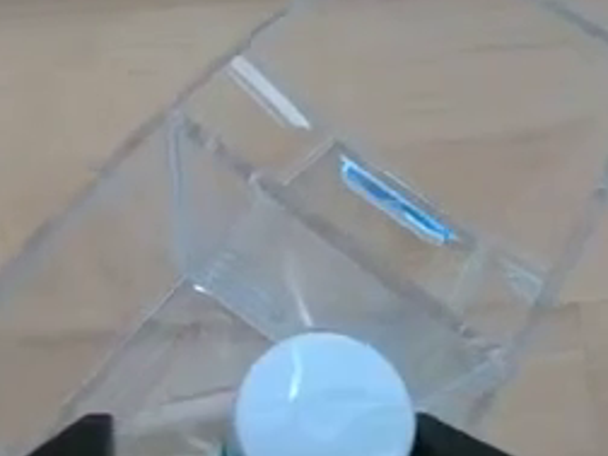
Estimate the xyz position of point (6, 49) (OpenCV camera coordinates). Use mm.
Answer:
(-87, -53, 224)

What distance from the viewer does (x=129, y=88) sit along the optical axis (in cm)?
22.3

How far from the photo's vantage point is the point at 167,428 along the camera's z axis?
0.616ft

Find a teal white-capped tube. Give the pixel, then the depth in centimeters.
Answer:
(317, 428), 9.1 centimeters

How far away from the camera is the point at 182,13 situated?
23.3 cm

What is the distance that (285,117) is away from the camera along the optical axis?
0.735ft

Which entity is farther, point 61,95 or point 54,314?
point 61,95

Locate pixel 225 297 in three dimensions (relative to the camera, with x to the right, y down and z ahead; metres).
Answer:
(-0.021, 0.018, 0.203)

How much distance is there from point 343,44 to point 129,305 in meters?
0.10

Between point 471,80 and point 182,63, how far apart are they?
0.268ft

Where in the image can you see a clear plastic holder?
(464, 129)

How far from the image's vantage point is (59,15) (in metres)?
0.23

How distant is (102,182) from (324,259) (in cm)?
6.4

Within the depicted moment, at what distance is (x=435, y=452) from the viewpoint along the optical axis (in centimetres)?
9.4

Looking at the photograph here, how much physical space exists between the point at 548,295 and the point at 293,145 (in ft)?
0.26

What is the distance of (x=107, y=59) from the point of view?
226 millimetres

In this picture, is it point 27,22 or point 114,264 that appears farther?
point 27,22

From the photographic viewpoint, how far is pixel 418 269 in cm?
21.2

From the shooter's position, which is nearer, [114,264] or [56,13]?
[114,264]
